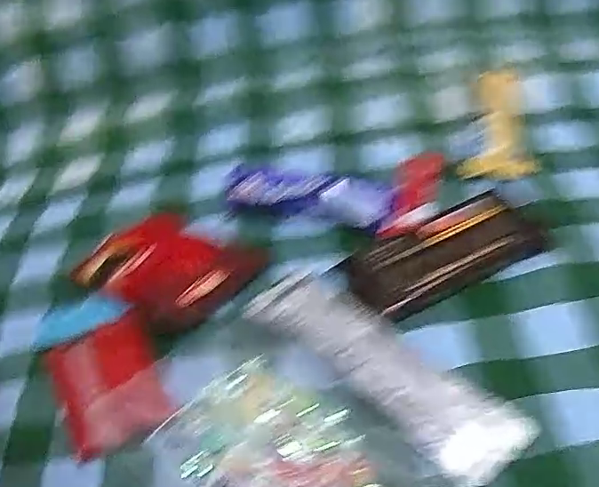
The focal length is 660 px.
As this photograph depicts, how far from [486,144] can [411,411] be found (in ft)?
0.694

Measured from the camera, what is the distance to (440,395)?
0.290 m

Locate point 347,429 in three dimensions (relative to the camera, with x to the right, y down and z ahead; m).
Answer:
(0.021, 0.083, 0.288)

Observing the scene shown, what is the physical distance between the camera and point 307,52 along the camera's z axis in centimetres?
55.3

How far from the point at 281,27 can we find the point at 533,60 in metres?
0.211

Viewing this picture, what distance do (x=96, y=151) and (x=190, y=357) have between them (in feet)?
0.874

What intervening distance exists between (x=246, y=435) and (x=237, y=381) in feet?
0.111

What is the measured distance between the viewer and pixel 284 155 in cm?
48.1

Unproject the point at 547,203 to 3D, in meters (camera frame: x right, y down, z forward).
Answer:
(0.151, -0.028, 0.391)

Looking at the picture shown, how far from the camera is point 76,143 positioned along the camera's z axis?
1.795 ft

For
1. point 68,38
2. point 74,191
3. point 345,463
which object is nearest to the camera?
point 345,463

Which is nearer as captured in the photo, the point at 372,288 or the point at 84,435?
the point at 84,435

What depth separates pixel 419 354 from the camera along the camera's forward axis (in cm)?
31.3

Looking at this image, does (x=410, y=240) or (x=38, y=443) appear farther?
(x=410, y=240)

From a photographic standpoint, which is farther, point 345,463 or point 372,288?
point 372,288

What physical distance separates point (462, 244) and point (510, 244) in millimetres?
27

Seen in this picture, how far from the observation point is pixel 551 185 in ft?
1.335

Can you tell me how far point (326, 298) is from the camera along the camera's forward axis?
0.352 meters

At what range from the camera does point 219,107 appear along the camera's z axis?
0.538m

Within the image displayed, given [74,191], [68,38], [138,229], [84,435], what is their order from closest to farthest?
[84,435]
[138,229]
[74,191]
[68,38]

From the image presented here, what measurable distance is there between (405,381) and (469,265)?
0.082 m

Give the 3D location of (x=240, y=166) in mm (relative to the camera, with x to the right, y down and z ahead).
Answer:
(-43, -56, 480)

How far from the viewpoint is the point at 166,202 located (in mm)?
462
